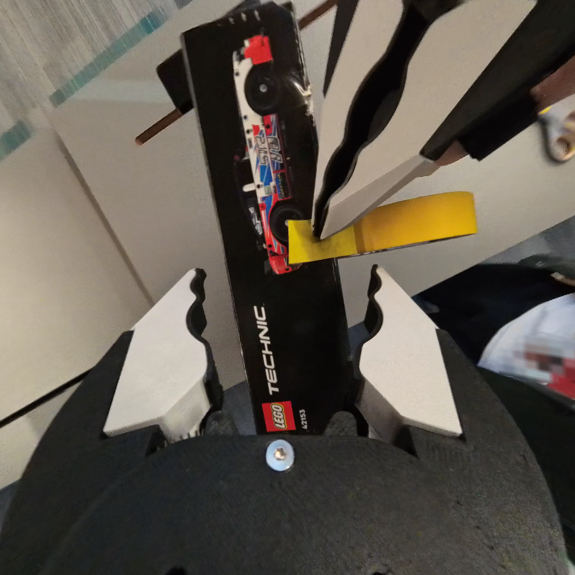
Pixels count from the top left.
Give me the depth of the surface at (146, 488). approximately 4.6 cm
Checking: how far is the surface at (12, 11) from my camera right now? approximately 131.9 cm
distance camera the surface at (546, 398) approximately 28.8 cm
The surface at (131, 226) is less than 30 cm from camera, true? no
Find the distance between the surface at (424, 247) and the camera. approximately 49.7 cm
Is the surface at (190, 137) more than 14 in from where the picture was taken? yes
